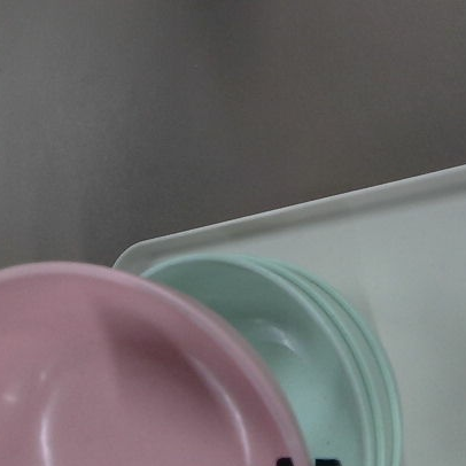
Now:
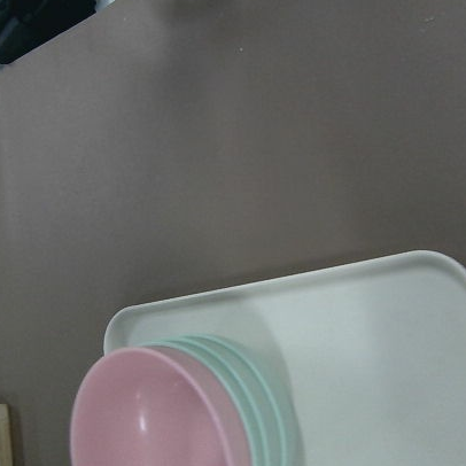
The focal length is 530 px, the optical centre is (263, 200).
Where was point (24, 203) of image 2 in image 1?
[14, 124]
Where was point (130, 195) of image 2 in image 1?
[151, 102]
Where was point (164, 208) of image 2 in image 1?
[197, 114]
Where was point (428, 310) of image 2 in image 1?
out of view
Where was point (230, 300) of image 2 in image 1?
[286, 229]
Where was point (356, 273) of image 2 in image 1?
out of view
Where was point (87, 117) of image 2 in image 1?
[101, 10]
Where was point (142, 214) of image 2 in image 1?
[167, 124]
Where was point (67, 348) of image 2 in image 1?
hidden
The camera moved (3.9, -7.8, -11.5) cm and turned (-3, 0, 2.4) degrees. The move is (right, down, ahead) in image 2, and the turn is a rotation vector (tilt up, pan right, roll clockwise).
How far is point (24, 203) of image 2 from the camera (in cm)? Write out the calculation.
In image 1: (14, 124)
Lens distortion: small
With the camera's turn undone = (14, 124) rotated by (3, 0, -2.4) degrees = (8, 106)
Disparity in y = 106 - 203 = -97 px
Pixels from centre = 106 - 200 = -94 px
Depth = (focal length * move down - pixels from centre * move ahead) / disparity = (530 * (-7.8) - (-94) * (-11.5)) / (-97) = (-4134 - 1081) / (-97) = -5215 / (-97) = 53.8 cm
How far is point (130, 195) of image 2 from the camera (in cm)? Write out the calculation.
In image 1: (151, 102)
Lens distortion: small
With the camera's turn undone = (151, 102) rotated by (3, 0, -2.4) degrees = (145, 78)
Disparity in y = 78 - 195 = -117 px
Pixels from centre = 78 - 200 = -122 px
Depth = (focal length * move down - pixels from centre * move ahead) / disparity = (530 * (-7.8) - (-122) * (-11.5)) / (-117) = (-4134 - 1403) / (-117) = -5537 / (-117) = 47.3 cm
